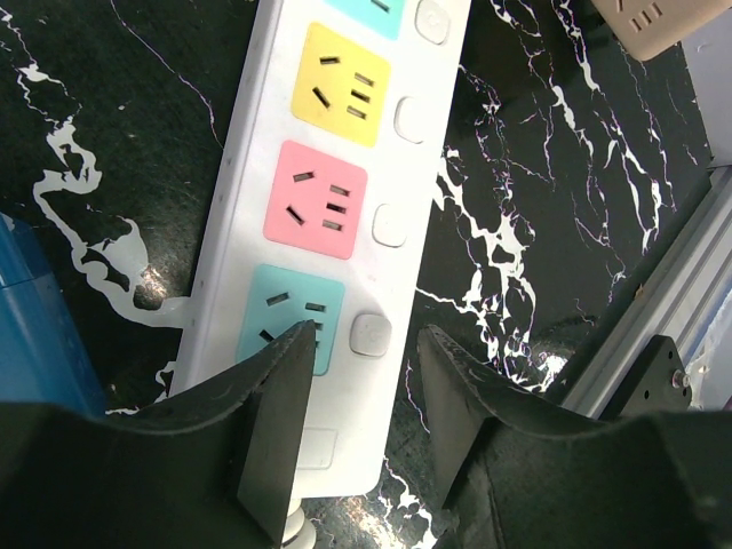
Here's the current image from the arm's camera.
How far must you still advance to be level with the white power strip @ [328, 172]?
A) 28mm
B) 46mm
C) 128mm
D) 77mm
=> B
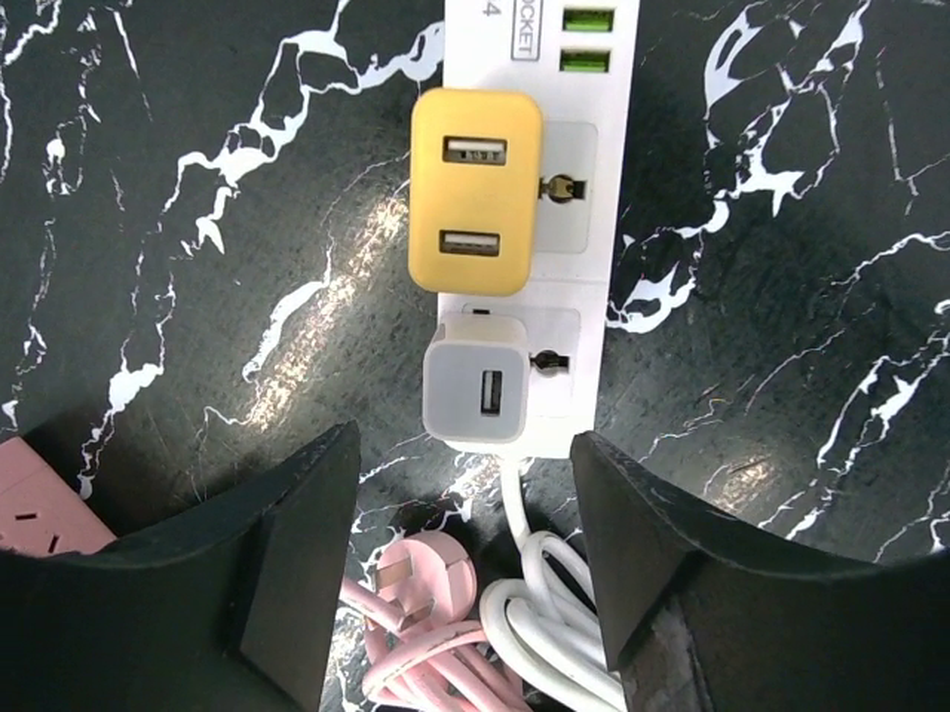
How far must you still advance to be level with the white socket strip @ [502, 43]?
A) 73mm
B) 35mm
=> A
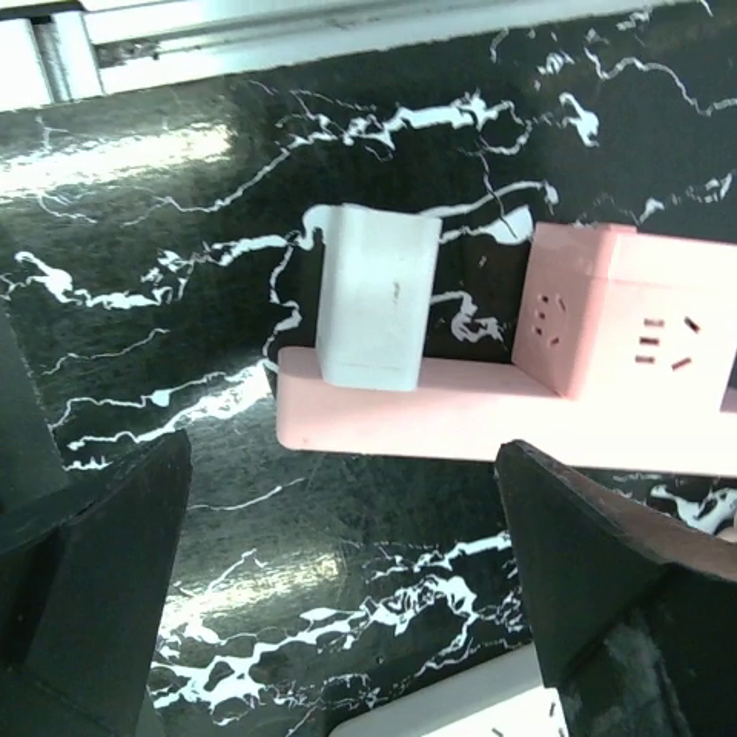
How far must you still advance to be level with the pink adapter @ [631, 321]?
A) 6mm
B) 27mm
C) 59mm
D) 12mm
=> C
